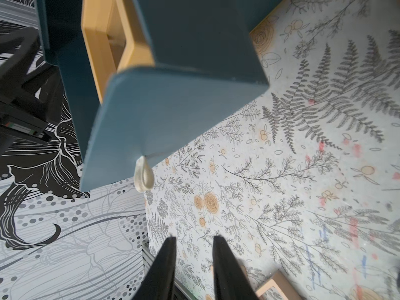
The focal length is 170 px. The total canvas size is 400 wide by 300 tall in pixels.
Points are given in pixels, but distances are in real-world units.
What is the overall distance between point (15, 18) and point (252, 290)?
747 mm

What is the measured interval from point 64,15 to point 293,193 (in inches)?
12.54

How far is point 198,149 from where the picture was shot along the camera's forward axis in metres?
0.346

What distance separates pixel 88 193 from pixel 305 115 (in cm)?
63.6

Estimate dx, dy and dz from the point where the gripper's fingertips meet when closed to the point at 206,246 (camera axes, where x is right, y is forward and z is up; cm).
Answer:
(1.5, 26.4, -14.1)

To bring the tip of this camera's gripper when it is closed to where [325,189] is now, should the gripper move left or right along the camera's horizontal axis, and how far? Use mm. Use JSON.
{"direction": "right", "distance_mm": 141}

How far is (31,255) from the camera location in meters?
0.460

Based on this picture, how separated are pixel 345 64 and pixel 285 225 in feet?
0.601

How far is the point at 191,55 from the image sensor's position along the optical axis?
0.047 meters

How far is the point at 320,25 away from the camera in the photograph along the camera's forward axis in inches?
7.03

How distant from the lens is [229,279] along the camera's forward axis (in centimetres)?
6.4

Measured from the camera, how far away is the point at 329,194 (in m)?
0.188

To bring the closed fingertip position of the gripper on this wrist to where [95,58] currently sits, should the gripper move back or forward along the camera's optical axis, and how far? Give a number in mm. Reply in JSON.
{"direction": "forward", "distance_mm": 55}

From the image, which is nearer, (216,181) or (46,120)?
(46,120)

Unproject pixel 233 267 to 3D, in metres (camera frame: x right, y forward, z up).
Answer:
(0.014, 0.071, -0.046)

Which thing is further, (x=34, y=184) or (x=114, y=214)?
(x=114, y=214)

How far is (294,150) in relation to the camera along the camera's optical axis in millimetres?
210

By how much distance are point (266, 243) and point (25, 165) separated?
0.628 m

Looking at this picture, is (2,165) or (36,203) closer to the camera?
(2,165)

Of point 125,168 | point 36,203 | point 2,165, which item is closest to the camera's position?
point 125,168

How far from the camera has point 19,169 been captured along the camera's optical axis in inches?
17.47

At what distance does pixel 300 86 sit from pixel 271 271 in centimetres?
24.0

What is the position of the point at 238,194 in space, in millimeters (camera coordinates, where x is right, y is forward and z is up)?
(64, 281, -69)

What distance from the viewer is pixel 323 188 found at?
19.2 centimetres

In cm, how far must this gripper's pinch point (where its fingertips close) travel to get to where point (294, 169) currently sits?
17.0

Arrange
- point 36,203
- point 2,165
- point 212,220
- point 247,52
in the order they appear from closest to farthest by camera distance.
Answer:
point 247,52 < point 212,220 < point 2,165 < point 36,203

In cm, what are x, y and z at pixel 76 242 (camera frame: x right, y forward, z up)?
(-40.3, 52.9, -27.9)
